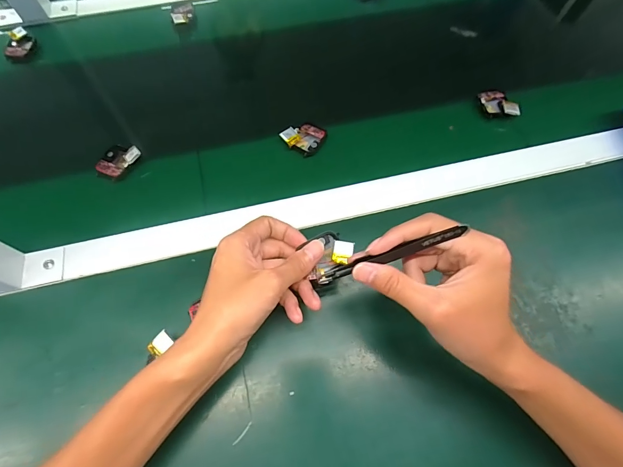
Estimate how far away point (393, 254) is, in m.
0.259
